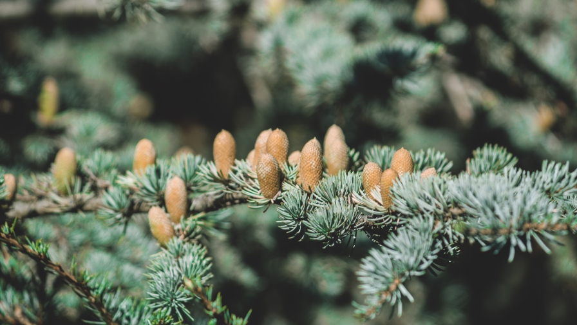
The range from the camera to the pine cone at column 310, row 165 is 34 cm.
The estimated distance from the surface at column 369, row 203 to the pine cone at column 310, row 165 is 5 cm.
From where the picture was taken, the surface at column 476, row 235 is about 28 cm away.
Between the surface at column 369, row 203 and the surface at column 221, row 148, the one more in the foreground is the surface at column 369, row 203.
